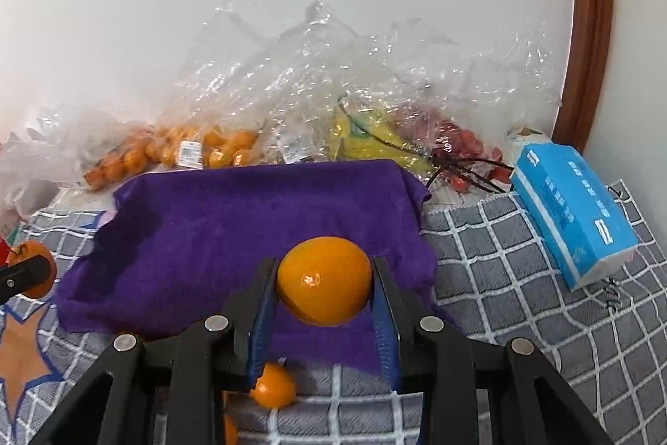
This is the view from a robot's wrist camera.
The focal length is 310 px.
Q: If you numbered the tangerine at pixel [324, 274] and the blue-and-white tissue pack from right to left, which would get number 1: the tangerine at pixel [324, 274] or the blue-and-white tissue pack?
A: the blue-and-white tissue pack
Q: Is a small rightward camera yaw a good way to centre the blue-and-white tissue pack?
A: yes
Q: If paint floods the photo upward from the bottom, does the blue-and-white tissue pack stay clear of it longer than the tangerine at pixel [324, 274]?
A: yes
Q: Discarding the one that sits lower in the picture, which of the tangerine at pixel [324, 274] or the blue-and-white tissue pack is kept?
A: the blue-and-white tissue pack
